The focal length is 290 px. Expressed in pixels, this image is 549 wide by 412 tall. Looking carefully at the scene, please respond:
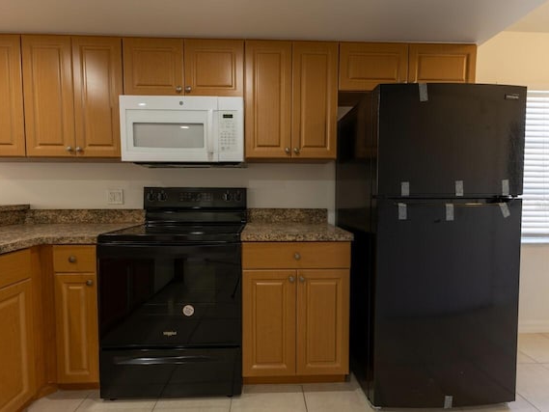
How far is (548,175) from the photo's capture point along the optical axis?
7.24ft

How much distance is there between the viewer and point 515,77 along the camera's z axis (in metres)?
2.18

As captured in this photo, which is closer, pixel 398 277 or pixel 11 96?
pixel 398 277

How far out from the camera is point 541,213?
7.31ft

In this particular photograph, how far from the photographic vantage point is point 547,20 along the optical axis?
2.03 m

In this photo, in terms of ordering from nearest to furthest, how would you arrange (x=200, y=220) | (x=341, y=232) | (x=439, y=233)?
(x=439, y=233) < (x=341, y=232) < (x=200, y=220)

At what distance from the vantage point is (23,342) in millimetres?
1381

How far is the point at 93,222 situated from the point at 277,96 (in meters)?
1.56

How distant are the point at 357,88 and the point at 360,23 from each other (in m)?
0.34

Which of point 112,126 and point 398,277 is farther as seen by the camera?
point 112,126

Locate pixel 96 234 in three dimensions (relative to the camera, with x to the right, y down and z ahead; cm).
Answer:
(-95, 15, 152)

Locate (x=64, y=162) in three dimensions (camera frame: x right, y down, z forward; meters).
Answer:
(-1.51, -0.31, 2.06)

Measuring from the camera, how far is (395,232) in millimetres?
1400

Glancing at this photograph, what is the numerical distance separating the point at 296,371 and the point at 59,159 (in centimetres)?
204

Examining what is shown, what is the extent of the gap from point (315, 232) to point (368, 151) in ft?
1.71

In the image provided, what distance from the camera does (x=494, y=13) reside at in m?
1.55

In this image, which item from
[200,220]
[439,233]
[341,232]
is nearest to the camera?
[439,233]

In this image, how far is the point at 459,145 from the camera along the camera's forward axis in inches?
54.2

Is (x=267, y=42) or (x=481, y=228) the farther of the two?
(x=267, y=42)

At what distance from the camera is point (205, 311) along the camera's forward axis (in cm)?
155

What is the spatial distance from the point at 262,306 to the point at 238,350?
0.91 ft

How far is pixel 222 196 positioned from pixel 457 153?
4.68 ft

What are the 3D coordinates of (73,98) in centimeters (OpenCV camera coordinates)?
(-122, -65, 175)
